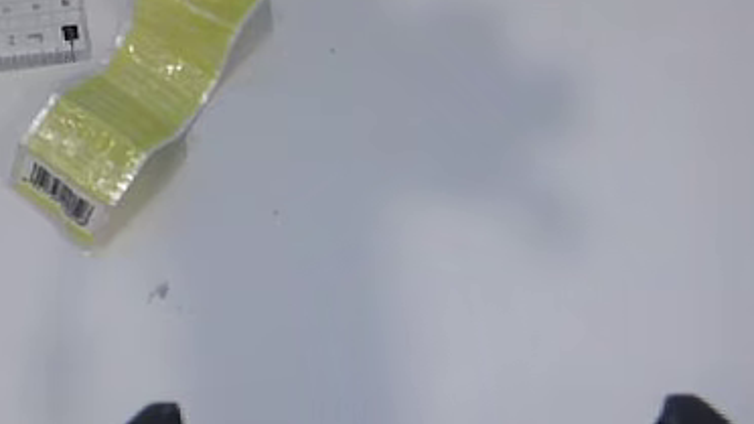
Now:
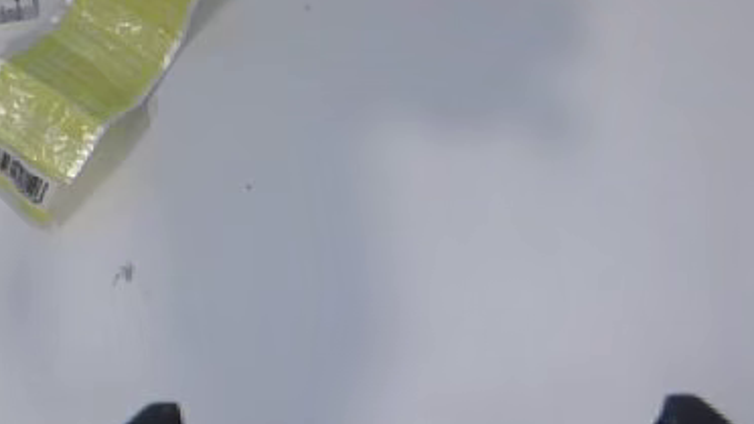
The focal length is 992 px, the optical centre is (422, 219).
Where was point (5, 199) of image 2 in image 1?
[53, 223]
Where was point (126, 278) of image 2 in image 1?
[161, 296]
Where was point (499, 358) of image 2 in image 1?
[506, 373]
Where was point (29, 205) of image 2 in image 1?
[75, 228]
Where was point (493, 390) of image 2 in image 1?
[500, 404]
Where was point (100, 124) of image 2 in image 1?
[143, 152]
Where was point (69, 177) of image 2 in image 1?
[114, 199]
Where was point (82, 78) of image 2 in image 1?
[128, 111]
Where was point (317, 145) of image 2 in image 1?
[338, 174]
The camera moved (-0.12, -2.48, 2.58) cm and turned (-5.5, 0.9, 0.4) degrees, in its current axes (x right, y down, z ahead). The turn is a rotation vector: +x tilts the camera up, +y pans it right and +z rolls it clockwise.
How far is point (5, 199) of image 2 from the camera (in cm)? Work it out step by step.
Same point in image 1: (53, 223)
Lens distortion: small
With the camera's turn undone = (53, 223) rotated by (5.5, -0.9, -0.4) degrees = (33, 130)
Shift in y = 130 − 199 = -69 px
Pixels from centre = 130 − 219 = -89 px
Depth = (focal length × move down − pixels from centre × move ahead) ÷ shift = (992 × (-2.48) − (-89) × 2.58) ÷ (-69) = (-2460.16 − (-229.62)) ÷ (-69) = -2230.54 ÷ (-69) = 32.3 cm
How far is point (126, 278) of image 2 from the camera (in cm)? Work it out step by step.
Same point in image 1: (161, 296)
Lens distortion: small
With the camera's turn undone = (161, 296) rotated by (5.5, -0.9, -0.4) degrees = (145, 203)
Shift in y = 203 − 278 = -75 px
Pixels from centre = 203 − 219 = -16 px
Depth = (focal length × move down − pixels from centre × move ahead) ÷ shift = (992 × (-2.48) − (-16) × 2.58) ÷ (-75) = (-2460.16 − (-41.28)) ÷ (-75) = -2418.88 ÷ (-75) = 32.3 cm
